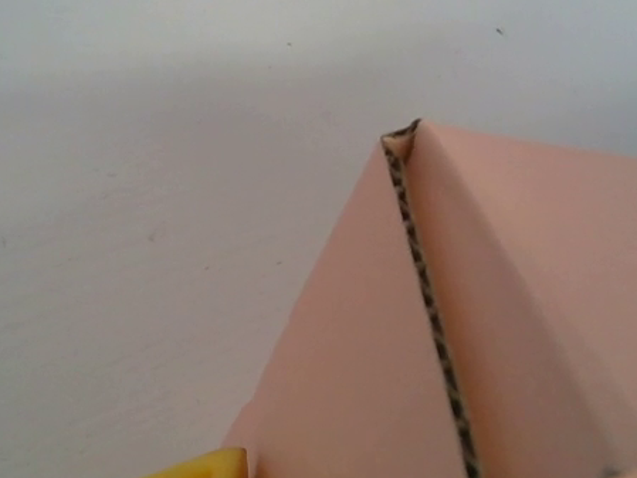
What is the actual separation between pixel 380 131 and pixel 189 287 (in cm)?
8.5

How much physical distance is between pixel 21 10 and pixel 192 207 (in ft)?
0.222

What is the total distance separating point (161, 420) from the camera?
0.406 feet

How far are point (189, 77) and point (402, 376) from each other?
0.125 m

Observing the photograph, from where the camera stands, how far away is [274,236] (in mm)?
154

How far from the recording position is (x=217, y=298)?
0.140m

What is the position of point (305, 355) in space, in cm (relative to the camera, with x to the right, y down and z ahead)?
(-0.2, 1.7, 8.3)

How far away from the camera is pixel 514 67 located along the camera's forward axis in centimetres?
23.0

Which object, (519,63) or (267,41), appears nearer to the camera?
(267,41)

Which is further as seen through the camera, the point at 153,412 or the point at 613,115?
the point at 613,115

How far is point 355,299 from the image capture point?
0.072m

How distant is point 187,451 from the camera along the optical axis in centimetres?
12.4

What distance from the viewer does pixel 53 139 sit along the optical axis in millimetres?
135

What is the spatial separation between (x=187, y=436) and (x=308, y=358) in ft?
0.196

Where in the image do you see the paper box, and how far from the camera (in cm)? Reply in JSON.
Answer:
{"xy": [544, 282], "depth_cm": 5.5}

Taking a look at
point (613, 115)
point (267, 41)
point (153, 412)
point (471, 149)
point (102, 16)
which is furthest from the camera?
point (613, 115)

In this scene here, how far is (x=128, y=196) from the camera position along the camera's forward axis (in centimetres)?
13.9

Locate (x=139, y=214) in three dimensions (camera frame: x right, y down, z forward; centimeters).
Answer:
(-4.5, -0.6, 13.9)
